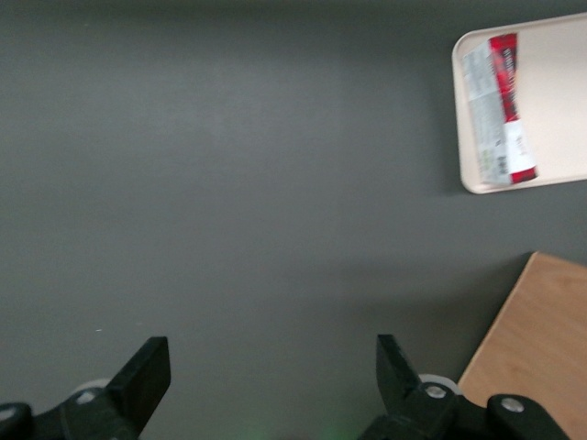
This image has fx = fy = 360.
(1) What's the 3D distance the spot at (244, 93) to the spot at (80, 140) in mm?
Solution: around 305 mm
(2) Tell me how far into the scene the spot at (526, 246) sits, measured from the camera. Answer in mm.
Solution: around 636 mm
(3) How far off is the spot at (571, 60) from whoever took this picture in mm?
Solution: around 584 mm
